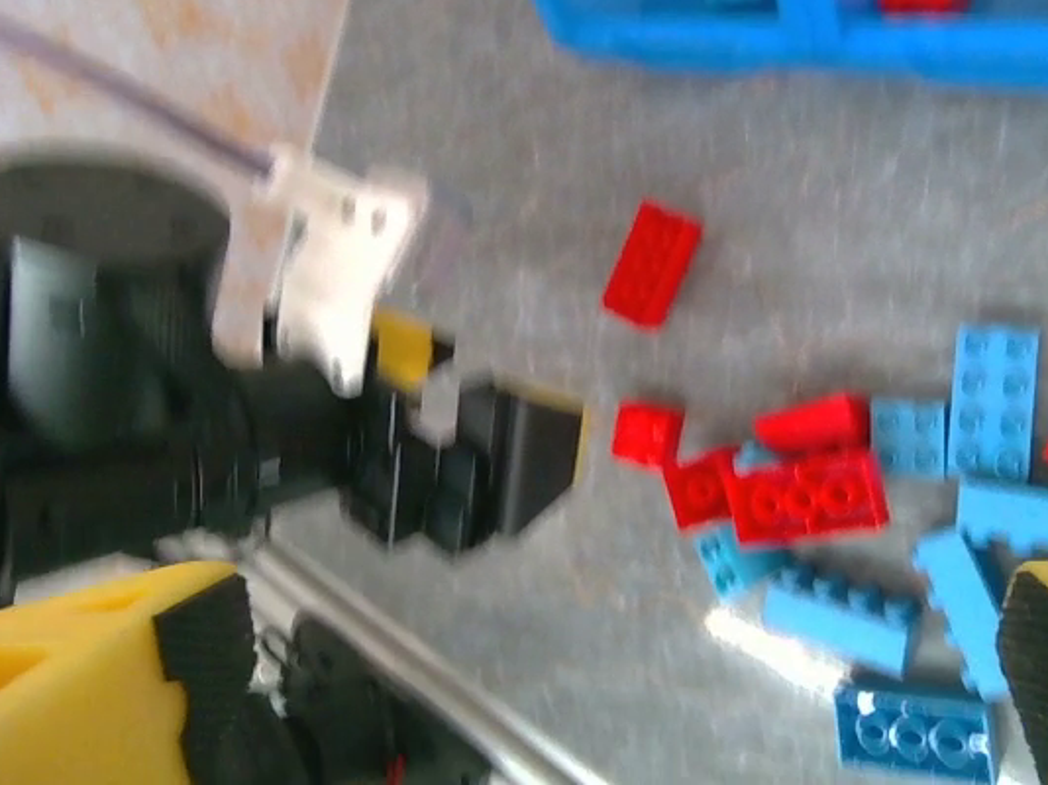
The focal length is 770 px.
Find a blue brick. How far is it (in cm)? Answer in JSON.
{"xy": [935, 734], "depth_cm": 31.7}
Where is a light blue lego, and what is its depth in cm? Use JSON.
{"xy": [995, 358], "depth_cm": 32.1}
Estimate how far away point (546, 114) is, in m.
0.49
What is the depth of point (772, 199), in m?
0.40
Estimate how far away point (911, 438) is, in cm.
33.6
